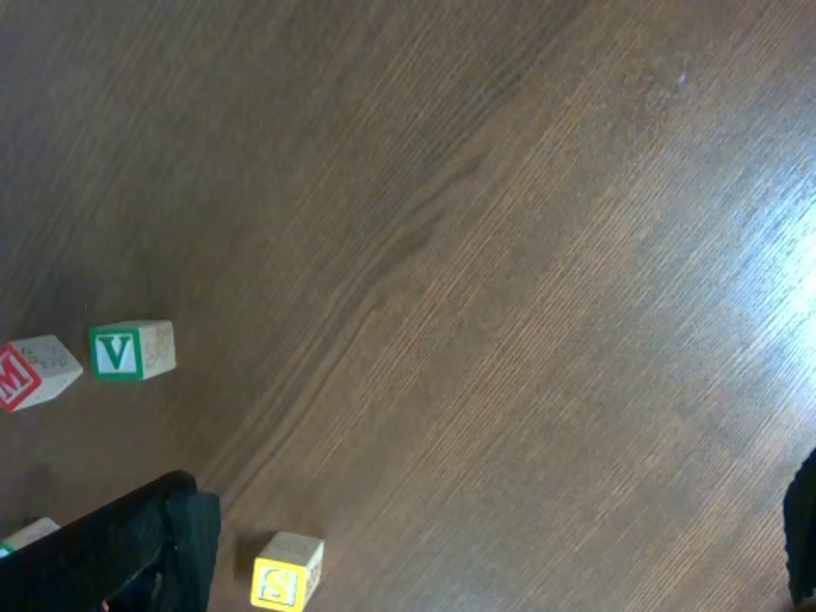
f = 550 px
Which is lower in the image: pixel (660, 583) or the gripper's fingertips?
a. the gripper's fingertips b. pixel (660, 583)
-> b
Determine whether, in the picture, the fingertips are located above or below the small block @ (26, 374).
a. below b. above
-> a
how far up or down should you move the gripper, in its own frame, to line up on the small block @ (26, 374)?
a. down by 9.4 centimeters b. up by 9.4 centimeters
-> a
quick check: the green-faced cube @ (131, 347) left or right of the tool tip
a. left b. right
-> a
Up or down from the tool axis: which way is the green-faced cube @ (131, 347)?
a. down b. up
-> a
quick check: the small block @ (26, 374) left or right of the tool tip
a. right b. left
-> b
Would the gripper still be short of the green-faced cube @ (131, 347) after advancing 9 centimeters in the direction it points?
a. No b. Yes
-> b
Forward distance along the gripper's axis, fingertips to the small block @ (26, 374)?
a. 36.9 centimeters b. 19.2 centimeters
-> b
